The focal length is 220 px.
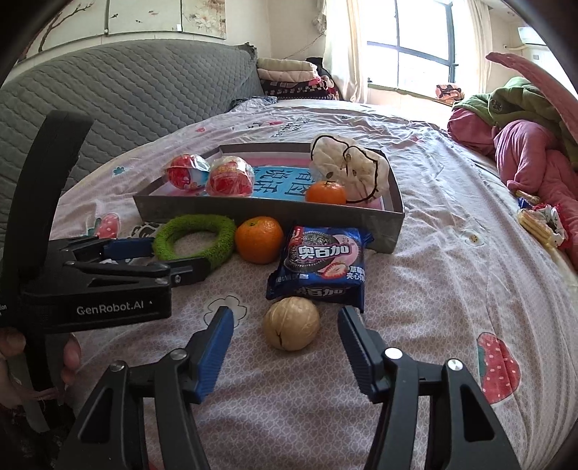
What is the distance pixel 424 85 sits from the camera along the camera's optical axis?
207.2 centimetres

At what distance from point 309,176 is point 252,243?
0.575 feet

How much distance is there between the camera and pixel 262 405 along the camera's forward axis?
0.316ft

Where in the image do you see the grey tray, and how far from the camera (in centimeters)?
(267, 208), 18.2 centimeters

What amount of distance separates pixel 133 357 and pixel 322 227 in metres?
0.166

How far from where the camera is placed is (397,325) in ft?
0.409

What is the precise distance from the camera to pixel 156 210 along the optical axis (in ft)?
0.740

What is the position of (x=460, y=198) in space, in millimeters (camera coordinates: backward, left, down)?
(-262, -272, -86)

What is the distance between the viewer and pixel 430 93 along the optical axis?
1.773 m

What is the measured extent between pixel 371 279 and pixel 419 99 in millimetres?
3025

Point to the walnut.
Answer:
[291, 324]

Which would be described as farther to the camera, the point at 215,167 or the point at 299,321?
the point at 215,167

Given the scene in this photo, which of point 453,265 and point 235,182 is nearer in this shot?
point 453,265

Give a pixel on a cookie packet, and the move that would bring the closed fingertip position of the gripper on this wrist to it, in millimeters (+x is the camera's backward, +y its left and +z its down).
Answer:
(320, 268), offset (-8, -20, -27)

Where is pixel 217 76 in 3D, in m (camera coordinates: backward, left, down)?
(-1.006, 0.433, -1.095)

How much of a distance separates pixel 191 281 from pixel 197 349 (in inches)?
3.15

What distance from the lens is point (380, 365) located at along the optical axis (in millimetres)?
67

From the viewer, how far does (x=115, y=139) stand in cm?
55.9

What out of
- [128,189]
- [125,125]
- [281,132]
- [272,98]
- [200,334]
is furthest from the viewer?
[272,98]

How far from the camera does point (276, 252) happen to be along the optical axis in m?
0.171
